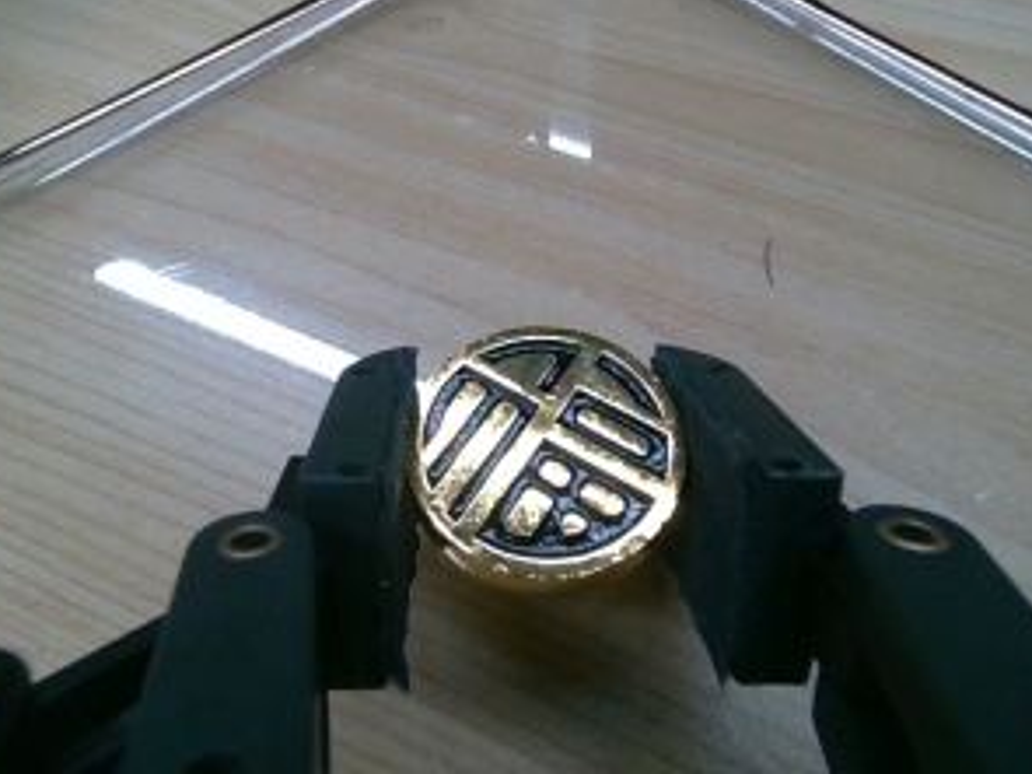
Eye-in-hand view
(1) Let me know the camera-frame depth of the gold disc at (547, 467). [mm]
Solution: 81 mm
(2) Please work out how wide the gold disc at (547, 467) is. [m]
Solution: 0.028 m
